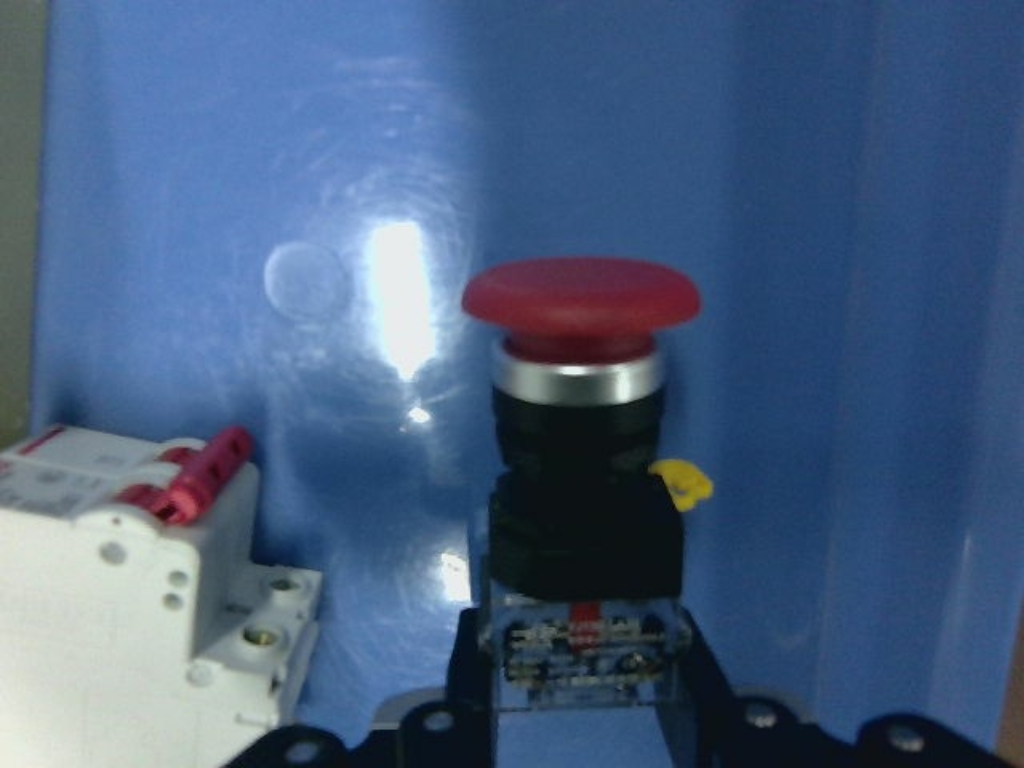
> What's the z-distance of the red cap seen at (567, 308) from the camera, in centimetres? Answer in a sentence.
The red cap seen at (567, 308) appears at a camera distance of 11.8 centimetres.
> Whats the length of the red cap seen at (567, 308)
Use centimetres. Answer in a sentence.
End to end, the red cap seen at (567, 308) spans about 4.0 centimetres.
